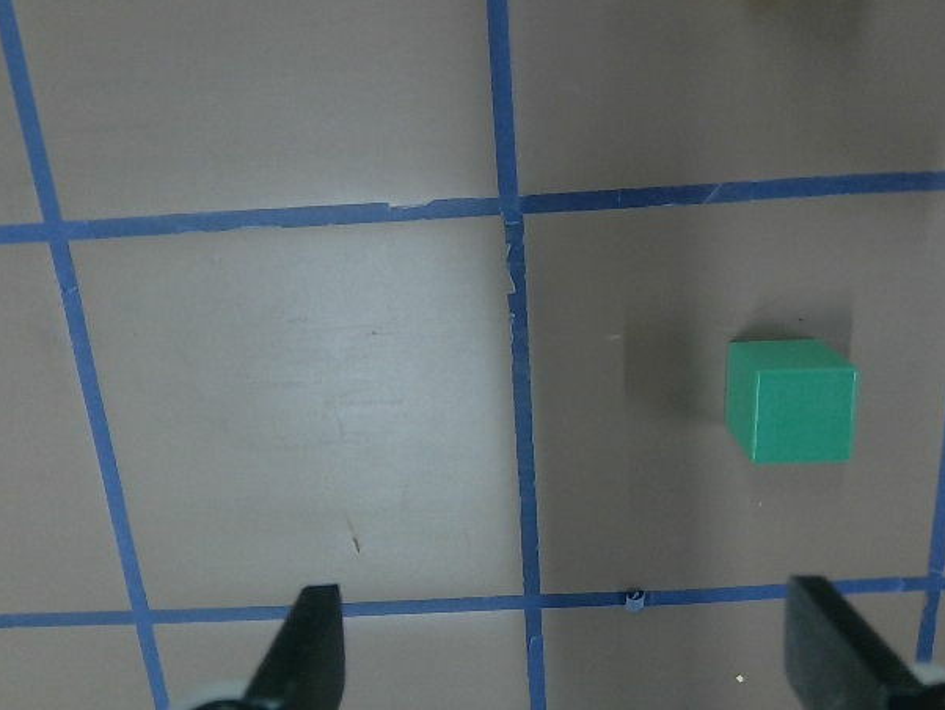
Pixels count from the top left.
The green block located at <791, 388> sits 23.0 centimetres from the gripper's fingertips.
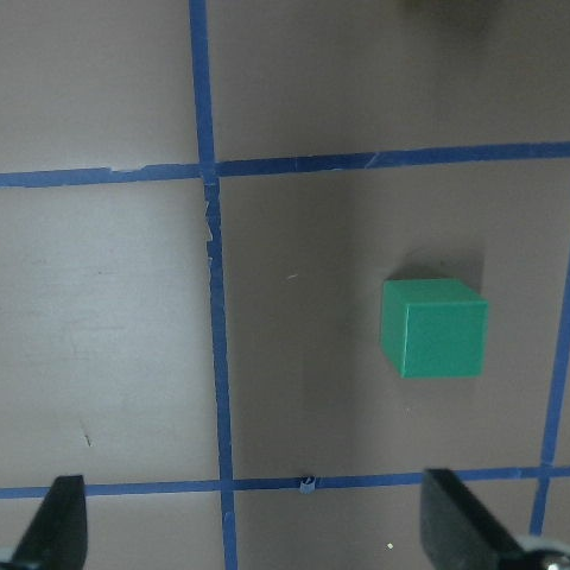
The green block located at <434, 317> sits 21.2 centimetres from the gripper's fingertips.
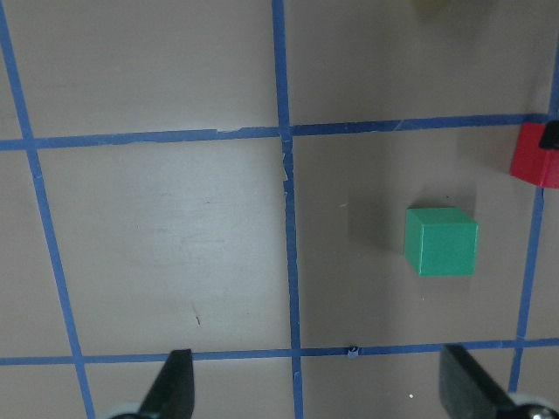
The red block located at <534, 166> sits 28.9 centimetres from the gripper's fingertips.
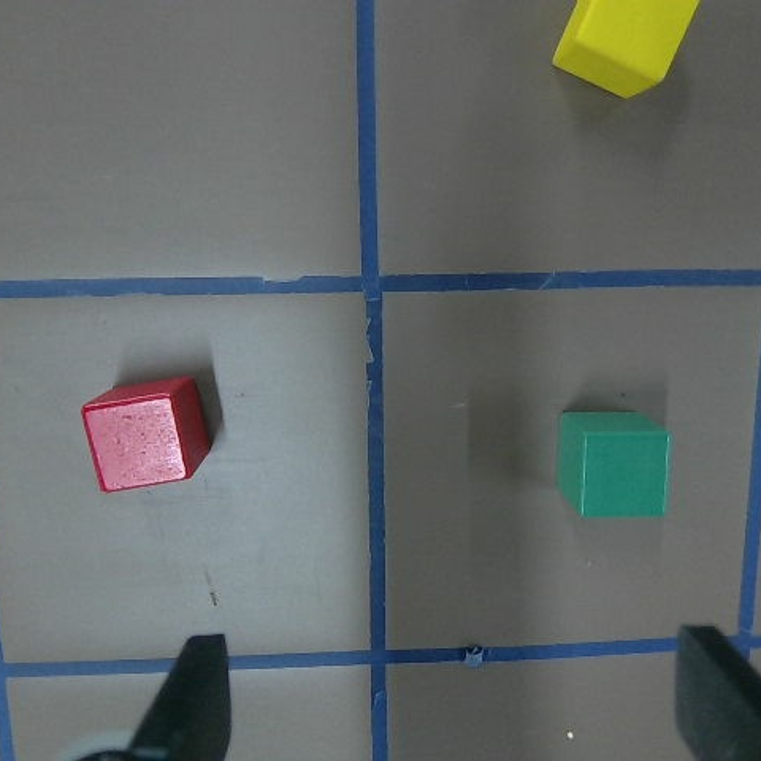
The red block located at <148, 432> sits 26.7 centimetres from the gripper's fingertips.
